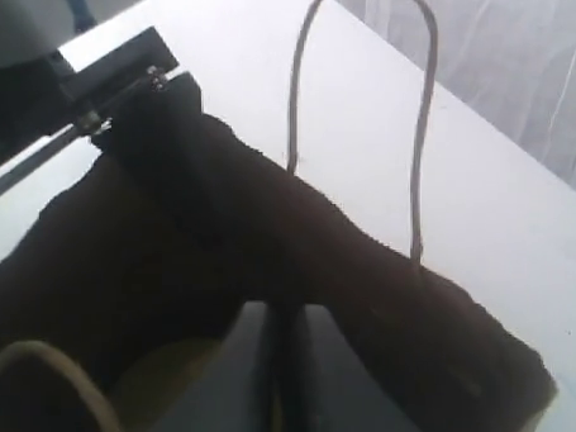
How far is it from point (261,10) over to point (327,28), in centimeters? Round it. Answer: 10
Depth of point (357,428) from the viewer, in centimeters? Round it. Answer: 8
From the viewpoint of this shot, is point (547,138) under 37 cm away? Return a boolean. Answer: False
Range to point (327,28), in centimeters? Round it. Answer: 84
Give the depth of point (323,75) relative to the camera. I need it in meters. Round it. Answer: 0.77
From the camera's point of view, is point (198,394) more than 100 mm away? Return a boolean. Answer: False
